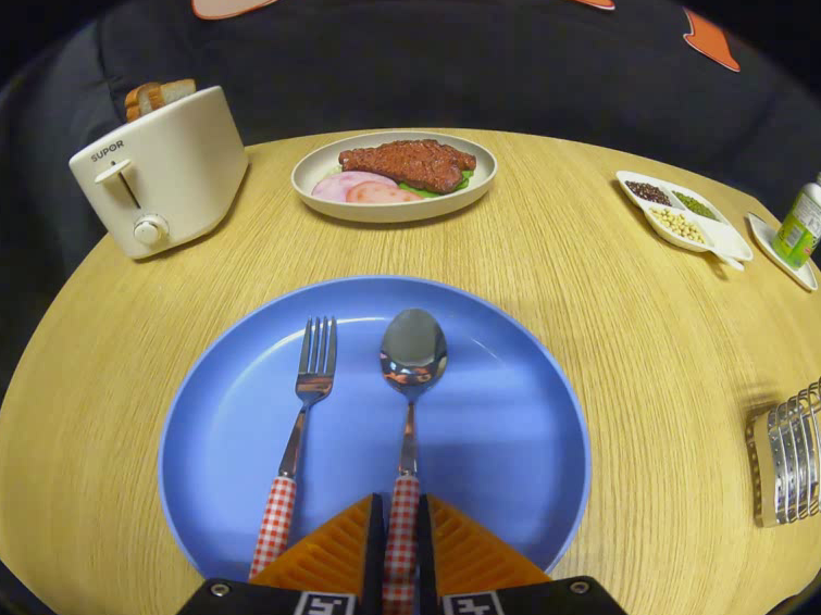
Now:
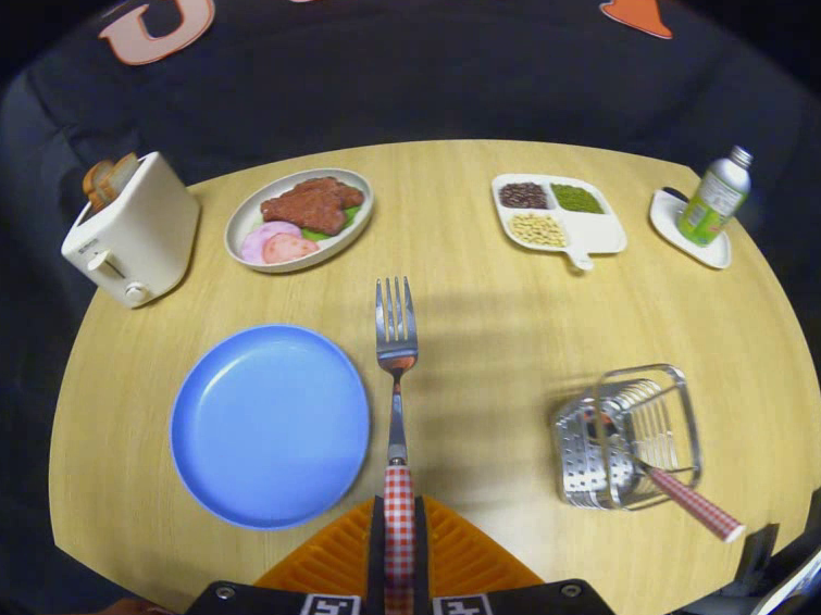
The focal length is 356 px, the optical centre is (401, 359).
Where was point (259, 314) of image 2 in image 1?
[339, 269]
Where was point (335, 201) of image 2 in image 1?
[447, 157]
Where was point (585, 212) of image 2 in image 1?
[708, 218]
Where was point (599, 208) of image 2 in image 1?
[716, 217]
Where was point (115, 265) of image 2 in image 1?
[132, 187]
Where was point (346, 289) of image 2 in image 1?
[472, 250]
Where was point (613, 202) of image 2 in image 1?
[724, 214]
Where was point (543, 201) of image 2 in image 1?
[668, 202]
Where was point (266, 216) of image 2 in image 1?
[348, 166]
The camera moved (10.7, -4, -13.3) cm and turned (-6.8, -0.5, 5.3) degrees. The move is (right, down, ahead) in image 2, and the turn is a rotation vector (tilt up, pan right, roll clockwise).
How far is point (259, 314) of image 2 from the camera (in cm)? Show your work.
Match in image 1: (339, 269)
Lens distortion: too large to triangulate
Depth by eye ≈ 37.3 cm
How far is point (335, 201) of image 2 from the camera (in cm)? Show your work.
Match in image 1: (447, 157)
Lens distortion: too large to triangulate
Depth by eye ≈ 39.7 cm
